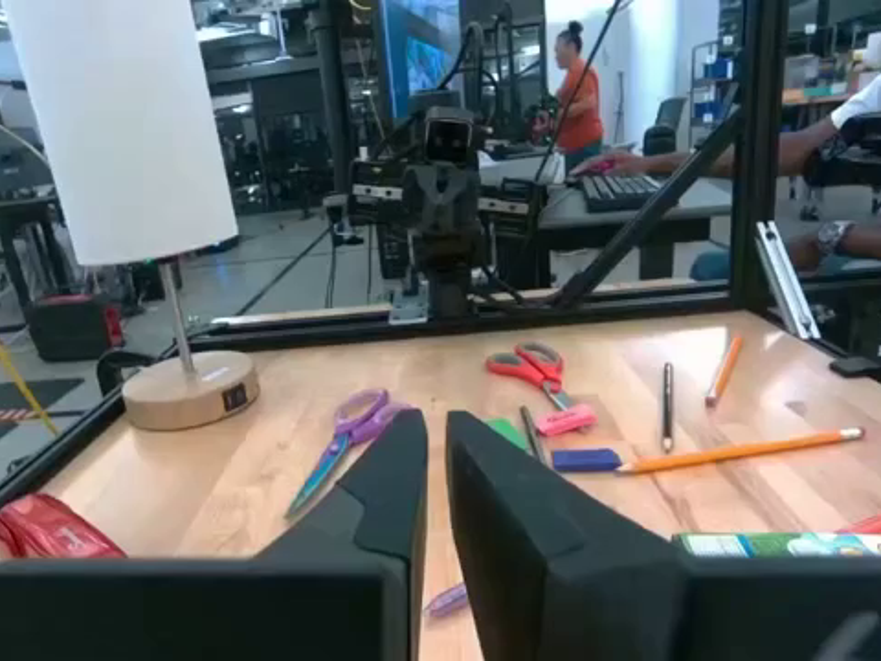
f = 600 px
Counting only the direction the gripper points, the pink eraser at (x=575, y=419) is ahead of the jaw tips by 34 centimetres.
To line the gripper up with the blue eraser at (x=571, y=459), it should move 13 centimetres to the right and 18 centimetres down.
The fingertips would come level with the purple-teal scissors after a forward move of 39 centimetres.
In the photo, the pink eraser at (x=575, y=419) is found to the right of the gripper.
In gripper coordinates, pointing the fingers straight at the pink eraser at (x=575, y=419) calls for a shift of 15 centimetres to the right and 18 centimetres down.
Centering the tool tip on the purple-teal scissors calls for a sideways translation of 3 centimetres to the left.
